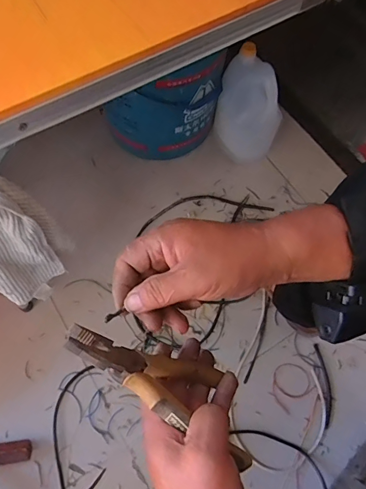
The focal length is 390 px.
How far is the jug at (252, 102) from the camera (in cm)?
83.5
